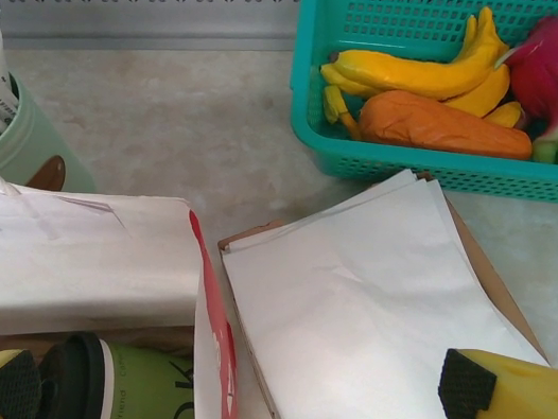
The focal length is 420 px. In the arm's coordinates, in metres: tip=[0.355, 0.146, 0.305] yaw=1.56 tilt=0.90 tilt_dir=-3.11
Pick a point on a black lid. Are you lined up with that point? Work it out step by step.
Black lid: pixel (69, 396)
Spot straight below the gripper: (256, 402)
Offset right in the image ~ -0.111 m
Offset up in the image ~ 0.002 m
Image right, in the arm's axes = (cos(yaw), sin(yaw)) = (cos(1.56), sin(1.56)) = (0.011, 1.000)
Image up, in the arm's axes = (-sin(yaw), cos(yaw)) = (-1.000, 0.011)
Move = offset right * image right + offset up * image up = -0.111 * (0.011, 1.000) + 0.002 * (-1.000, 0.011) = (-0.003, -0.111) m
New position = tip + move = (0.355, 0.146) + (-0.003, -0.111) = (0.352, 0.035) m
Distance to move = sqrt((-0.003)**2 + (-0.111)**2) = 0.111 m
Lined up (within 0.02 m)? 0.111 >= 0.02, so no
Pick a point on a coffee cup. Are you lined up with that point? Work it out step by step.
Coffee cup: pixel (137, 405)
Spot straight below the gripper: (256, 402)
Offset right in the image ~ -0.074 m
Offset up in the image ~ -0.004 m
Image right, in the arm's axes = (cos(yaw), sin(yaw)) = (cos(1.56), sin(1.56)) = (0.011, 1.000)
Image up, in the arm's axes = (-sin(yaw), cos(yaw)) = (-1.000, 0.011)
Move = offset right * image right + offset up * image up = -0.074 * (0.011, 1.000) + (-0.004) * (-1.000, 0.011) = (0.003, -0.074) m
New position = tip + move = (0.355, 0.146) + (0.003, -0.074) = (0.358, 0.072) m
Distance to move = sqrt(0.003**2 + (-0.074)**2) = 0.074 m
Lined up (within 0.02 m)? 0.074 >= 0.02, so no
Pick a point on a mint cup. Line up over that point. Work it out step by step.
Mint cup: pixel (31, 150)
Spot straight below the gripper: (256, 402)
Offset right in the image ~ -0.170 m
Offset up in the image ~ 0.177 m
Image right, in the arm's axes = (cos(yaw), sin(yaw)) = (cos(1.56), sin(1.56)) = (0.011, 1.000)
Image up, in the arm's axes = (-sin(yaw), cos(yaw)) = (-1.000, 0.011)
Move = offset right * image right + offset up * image up = -0.170 * (0.011, 1.000) + 0.177 * (-1.000, 0.011) = (-0.179, -0.168) m
New position = tip + move = (0.355, 0.146) + (-0.179, -0.168) = (0.176, -0.022) m
Distance to move = sqrt((-0.179)**2 + (-0.168)**2) = 0.245 m
Lined up already (within 0.02 m)? 0.245 >= 0.02, so no
